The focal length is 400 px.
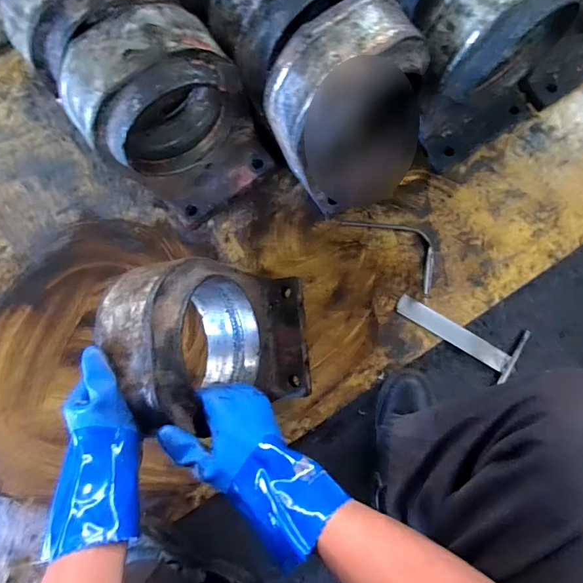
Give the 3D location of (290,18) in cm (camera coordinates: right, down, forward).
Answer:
(0.1, -34.8, 50.5)

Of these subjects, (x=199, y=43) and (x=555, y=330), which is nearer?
(x=199, y=43)

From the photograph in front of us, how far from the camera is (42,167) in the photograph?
2.769 ft

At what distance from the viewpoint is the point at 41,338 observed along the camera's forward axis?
814mm

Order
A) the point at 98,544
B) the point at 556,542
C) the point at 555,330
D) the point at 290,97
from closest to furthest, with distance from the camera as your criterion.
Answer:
the point at 556,542 → the point at 98,544 → the point at 290,97 → the point at 555,330

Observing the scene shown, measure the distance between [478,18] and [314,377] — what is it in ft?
1.951

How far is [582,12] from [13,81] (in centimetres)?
104.8

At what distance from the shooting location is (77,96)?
0.523 metres

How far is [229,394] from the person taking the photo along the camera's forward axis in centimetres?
47.3

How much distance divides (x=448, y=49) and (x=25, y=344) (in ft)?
2.912

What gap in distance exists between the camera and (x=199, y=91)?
2.209 ft

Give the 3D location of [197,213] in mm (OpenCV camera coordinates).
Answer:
(-173, -147, 762)

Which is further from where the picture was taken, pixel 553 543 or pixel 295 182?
pixel 295 182

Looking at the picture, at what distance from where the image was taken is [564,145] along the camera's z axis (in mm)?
743

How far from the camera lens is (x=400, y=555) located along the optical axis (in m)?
0.329

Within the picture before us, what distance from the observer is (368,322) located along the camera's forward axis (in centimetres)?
73.3

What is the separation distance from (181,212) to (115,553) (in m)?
0.545

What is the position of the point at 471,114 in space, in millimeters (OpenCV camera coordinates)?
(339, -331, 712)

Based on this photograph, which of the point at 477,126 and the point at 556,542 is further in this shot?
the point at 477,126

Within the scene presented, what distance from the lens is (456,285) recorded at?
2.390 feet

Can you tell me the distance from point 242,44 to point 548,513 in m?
0.602

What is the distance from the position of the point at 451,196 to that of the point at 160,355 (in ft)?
1.981

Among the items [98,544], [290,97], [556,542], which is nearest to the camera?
[556,542]
